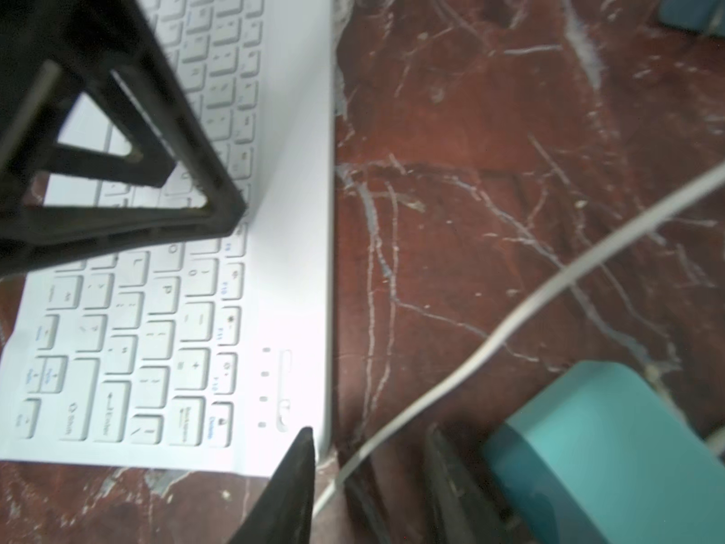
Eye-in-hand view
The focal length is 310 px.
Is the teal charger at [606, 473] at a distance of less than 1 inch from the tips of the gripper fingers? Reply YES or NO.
NO

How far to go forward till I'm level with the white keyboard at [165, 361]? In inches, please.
1.2 inches

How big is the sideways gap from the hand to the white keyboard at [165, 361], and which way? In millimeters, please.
Left by 83 millimeters

